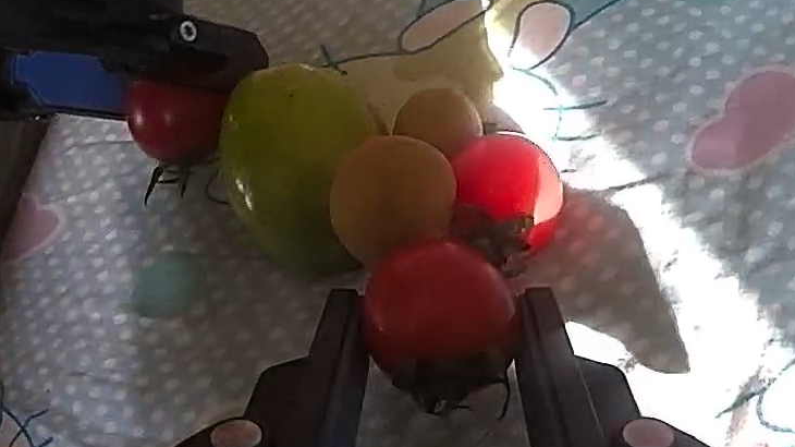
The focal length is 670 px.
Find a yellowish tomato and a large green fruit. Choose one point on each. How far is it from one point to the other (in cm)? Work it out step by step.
Yellowish tomato: pixel (392, 196), depth: about 12.9 cm
Large green fruit: pixel (294, 180), depth: about 14.5 cm
Gap across the image: about 2.3 cm
Depth gap = 14.5 - 12.9 = 1.6 cm
Distance = sqrt(gap across the image^2 + depth gap^2) = sqrt(2.3^2 + 1.6^2) = 2.8 cm
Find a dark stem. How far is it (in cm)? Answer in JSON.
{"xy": [451, 376], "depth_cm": 10.5}
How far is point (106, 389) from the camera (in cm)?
14.9
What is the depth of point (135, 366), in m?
0.152
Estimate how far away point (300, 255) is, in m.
0.151
